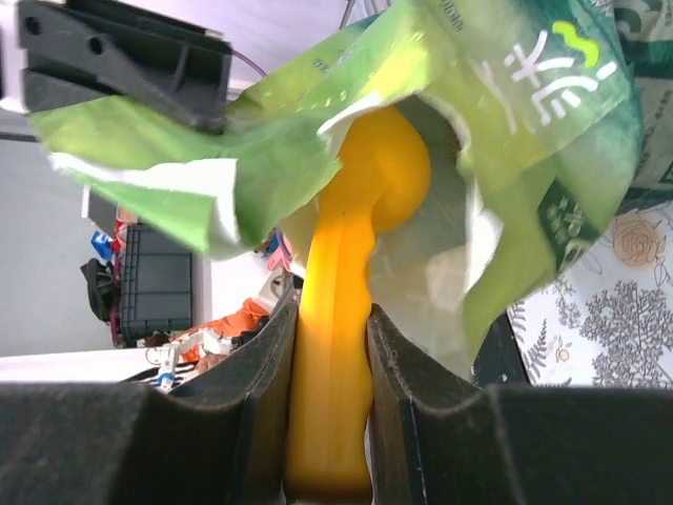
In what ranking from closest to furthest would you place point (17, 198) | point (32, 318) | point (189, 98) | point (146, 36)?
point (189, 98), point (146, 36), point (32, 318), point (17, 198)

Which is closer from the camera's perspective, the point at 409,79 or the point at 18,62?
the point at 409,79

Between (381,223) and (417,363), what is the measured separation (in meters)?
0.086

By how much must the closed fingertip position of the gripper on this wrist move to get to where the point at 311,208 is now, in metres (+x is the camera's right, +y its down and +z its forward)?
(-0.008, -0.038, 0.010)

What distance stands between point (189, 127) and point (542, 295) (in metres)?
0.264

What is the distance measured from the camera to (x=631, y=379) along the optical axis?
244 mm

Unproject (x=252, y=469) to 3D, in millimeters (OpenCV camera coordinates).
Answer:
(-13, 32, 62)

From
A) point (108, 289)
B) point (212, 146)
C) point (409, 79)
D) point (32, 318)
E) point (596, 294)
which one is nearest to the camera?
point (409, 79)

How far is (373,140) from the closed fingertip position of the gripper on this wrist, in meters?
0.069

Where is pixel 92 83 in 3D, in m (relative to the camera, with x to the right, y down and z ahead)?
(-0.123, -0.087, 0.206)

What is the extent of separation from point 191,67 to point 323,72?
72 millimetres

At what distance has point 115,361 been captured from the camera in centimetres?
190.7

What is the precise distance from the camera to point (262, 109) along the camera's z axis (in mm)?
220

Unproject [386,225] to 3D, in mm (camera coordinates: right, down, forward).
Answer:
(20, -13, 169)

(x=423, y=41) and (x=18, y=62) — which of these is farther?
(x=18, y=62)

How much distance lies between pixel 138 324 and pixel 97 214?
1476mm

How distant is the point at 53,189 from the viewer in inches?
105.51

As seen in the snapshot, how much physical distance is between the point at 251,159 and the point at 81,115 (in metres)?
0.093

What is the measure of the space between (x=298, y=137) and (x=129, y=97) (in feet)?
0.321

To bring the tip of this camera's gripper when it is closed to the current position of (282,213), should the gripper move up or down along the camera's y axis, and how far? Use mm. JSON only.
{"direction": "up", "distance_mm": 34}

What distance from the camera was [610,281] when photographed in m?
0.256

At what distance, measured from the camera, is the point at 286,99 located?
0.222 meters

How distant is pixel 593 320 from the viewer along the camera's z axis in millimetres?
266

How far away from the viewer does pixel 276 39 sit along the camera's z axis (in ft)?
2.283

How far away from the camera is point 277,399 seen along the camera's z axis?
8.2 centimetres

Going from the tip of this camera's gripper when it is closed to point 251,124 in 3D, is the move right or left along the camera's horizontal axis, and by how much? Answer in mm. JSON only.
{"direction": "left", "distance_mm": 39}
